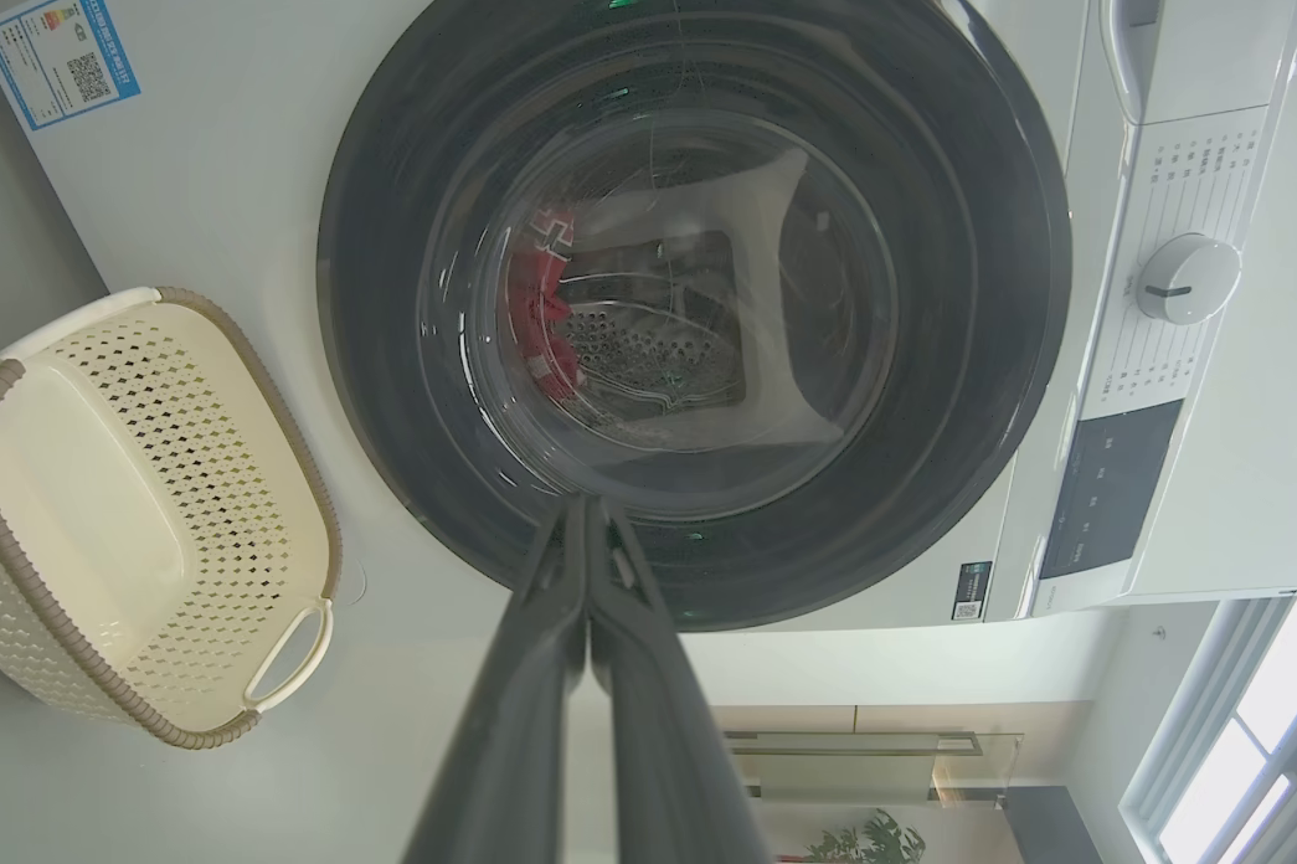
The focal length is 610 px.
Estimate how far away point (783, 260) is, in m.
0.378
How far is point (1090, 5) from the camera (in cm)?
28.8
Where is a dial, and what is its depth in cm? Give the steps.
Location: (1188, 279)
Edges: (1172, 323), (1204, 235)
Span in pixels = sqrt((1204 - 1172)**2 + (323 - 235)**2) = 94 px
Actual span ~ 5.2 cm
Depth = focal length * actual span / span in pixels = 610 * 5.2 / 94 = 33.7 cm
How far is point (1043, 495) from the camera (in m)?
0.433
